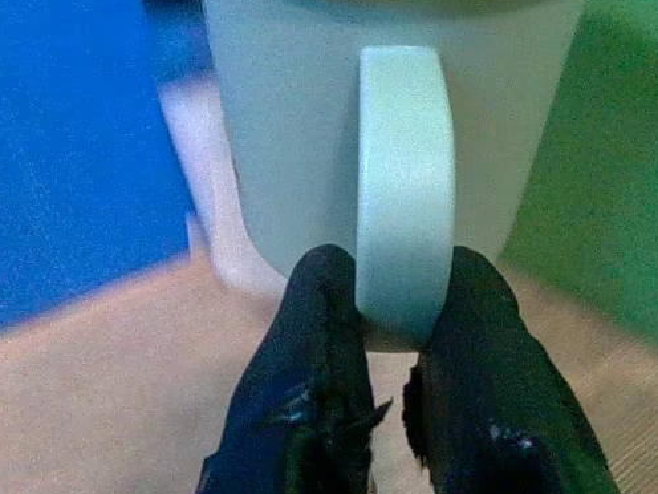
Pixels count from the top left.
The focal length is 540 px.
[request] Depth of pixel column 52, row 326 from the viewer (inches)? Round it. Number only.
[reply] 10
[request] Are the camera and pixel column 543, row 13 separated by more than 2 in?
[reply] Yes.
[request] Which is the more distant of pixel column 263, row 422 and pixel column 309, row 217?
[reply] pixel column 309, row 217
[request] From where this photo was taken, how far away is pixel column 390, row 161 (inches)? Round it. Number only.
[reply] 3
